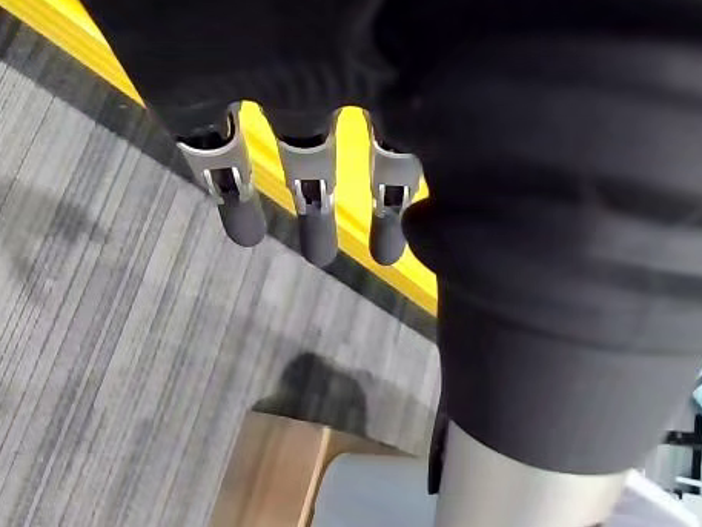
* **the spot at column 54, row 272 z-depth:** 55.0 centimetres
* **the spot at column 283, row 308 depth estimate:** 72.2 centimetres
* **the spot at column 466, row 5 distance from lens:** 5.0 centimetres
